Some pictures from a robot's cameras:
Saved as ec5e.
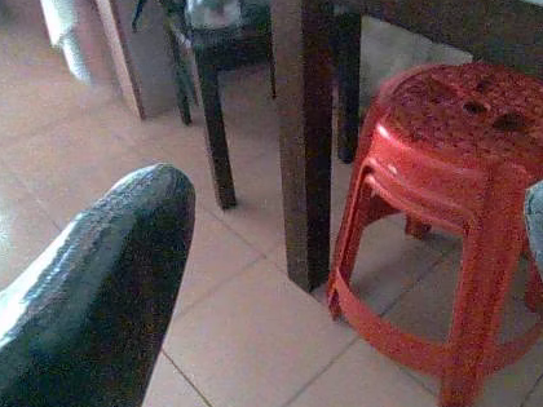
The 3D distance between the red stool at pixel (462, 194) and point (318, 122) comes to 26.3 cm.
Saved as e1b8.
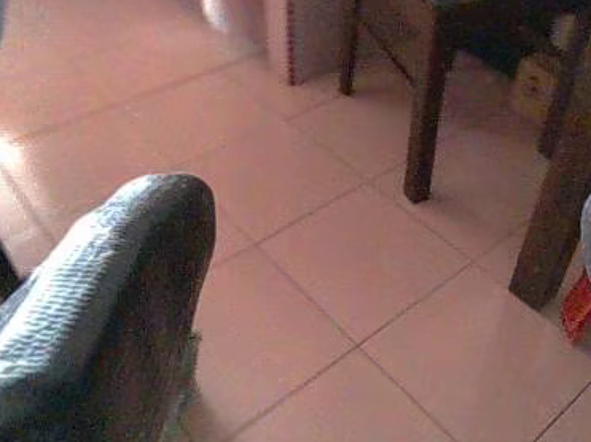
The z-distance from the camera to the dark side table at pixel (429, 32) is 98.8 cm.
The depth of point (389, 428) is 89.6 cm.
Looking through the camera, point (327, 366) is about 96.0 cm away.
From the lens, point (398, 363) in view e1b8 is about 95.9 cm away.
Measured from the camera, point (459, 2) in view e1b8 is 96.5 cm away.
